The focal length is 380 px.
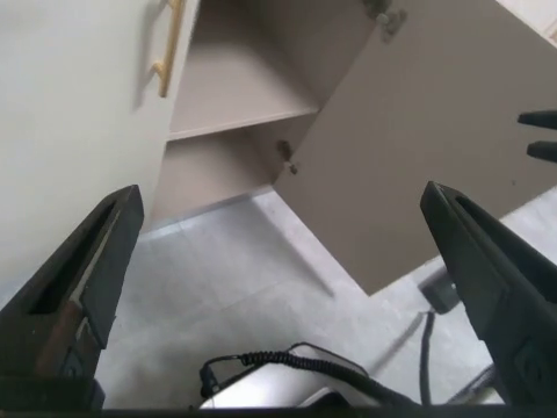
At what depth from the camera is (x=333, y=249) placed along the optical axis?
941 millimetres

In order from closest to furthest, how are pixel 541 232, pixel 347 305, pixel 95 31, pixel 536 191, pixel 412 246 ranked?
pixel 95 31 < pixel 536 191 < pixel 412 246 < pixel 347 305 < pixel 541 232

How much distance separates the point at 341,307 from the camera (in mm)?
1061

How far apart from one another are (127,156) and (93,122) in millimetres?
101

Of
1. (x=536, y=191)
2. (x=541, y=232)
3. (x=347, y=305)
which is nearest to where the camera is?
(x=536, y=191)

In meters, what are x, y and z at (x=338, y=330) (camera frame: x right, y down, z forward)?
(0.161, 0.330, 1.026)

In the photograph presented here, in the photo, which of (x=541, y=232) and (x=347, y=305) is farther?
(x=541, y=232)

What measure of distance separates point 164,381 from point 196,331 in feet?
0.407

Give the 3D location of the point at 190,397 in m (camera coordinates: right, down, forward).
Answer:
(-0.189, 0.406, 0.788)

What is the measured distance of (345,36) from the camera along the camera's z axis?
721 millimetres

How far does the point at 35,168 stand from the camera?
46.2cm

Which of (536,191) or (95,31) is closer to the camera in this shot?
(95,31)

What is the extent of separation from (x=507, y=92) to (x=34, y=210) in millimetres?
716

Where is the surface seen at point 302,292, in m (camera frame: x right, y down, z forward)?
(0.062, 0.224, 1.017)

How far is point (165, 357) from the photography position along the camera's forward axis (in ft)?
2.624

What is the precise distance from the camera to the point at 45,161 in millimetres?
465

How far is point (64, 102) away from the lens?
0.408 metres

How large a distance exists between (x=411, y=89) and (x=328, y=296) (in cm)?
60.4

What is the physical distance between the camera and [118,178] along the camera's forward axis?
583mm

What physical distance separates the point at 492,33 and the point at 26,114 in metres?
0.619

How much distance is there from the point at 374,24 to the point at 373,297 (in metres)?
0.753

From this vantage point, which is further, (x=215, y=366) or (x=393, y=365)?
(x=393, y=365)

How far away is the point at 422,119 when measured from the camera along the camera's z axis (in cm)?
66.2
